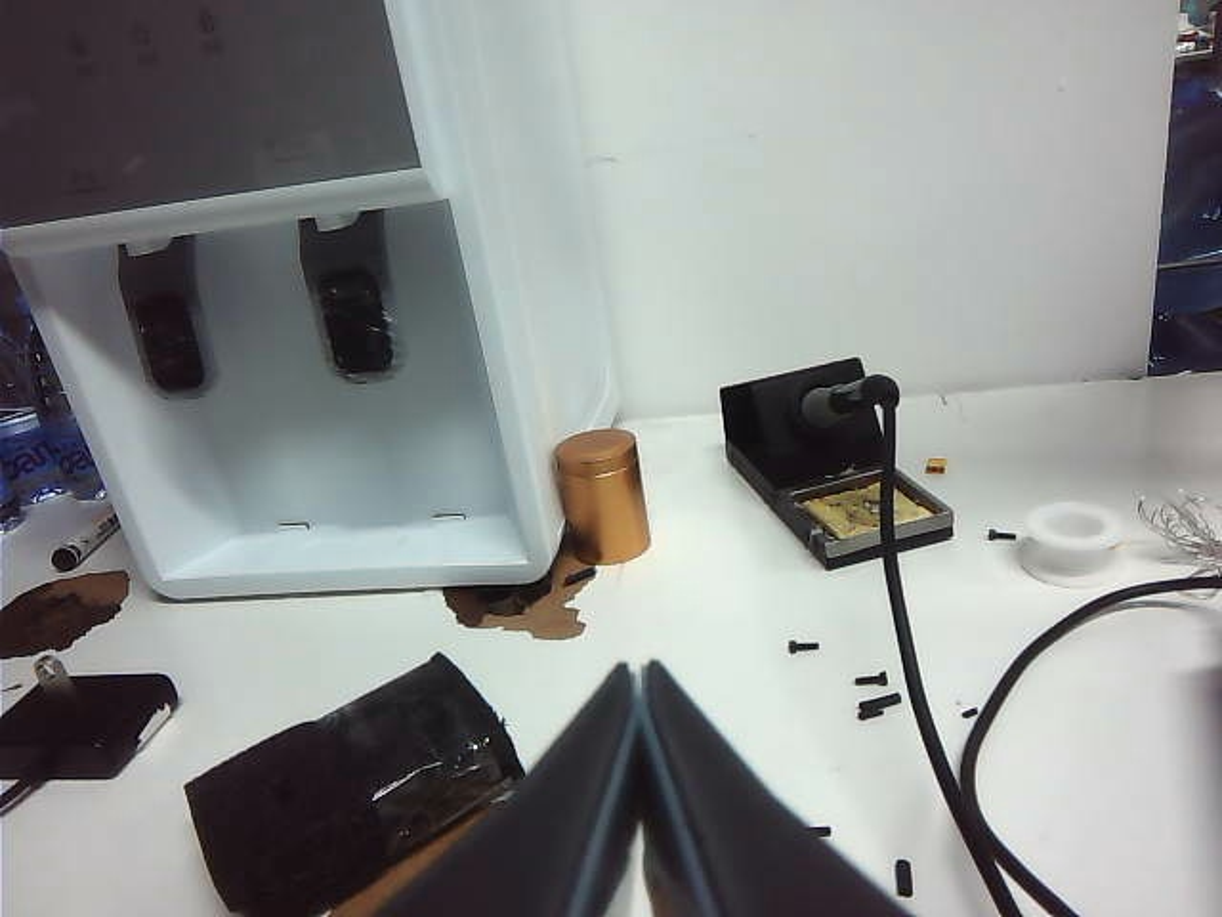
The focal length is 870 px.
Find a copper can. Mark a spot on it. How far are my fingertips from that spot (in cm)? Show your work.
Where the fingertips would meet: pixel (541, 794), depth ≈ 9.6 cm
Copper can: pixel (596, 463), depth ≈ 45.0 cm
Forward = object depth - fingertip depth = 45.0 - 9.6 = 35.4 cm
Right of the fingertips ≈ -0.4 cm
Down from the fingertips ≈ -3.3 cm
Total distance = √(forward² + right² + down²) = √(35.4² + (-0.4)² + (-3.3)²) = 35.6 cm
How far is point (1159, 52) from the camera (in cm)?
51.1
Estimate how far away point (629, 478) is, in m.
0.462
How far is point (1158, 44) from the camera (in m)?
0.509
